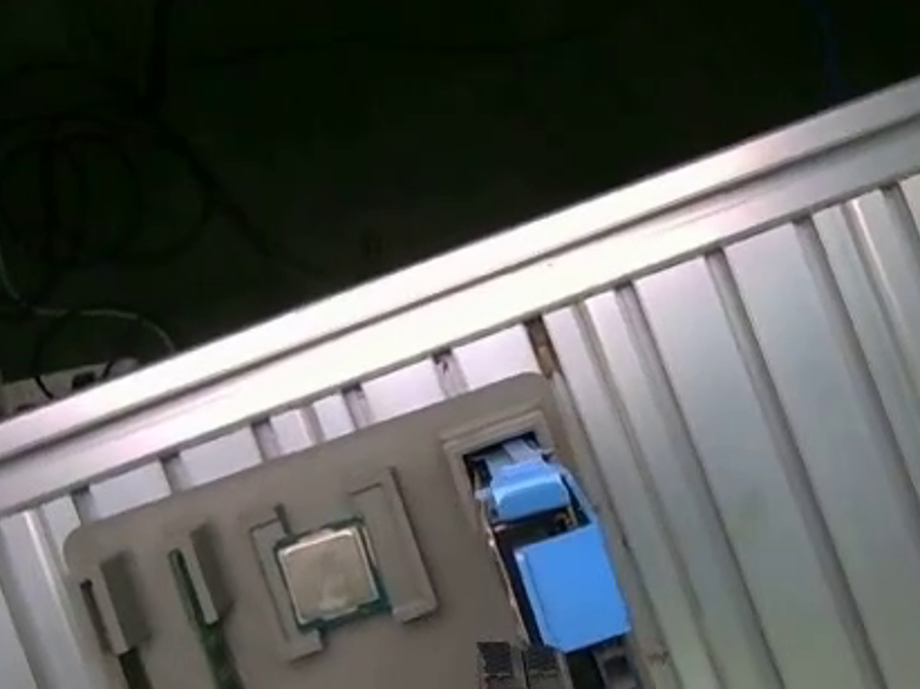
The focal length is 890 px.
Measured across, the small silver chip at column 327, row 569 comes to 3.3 cm.
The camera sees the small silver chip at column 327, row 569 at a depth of 34.2 cm.
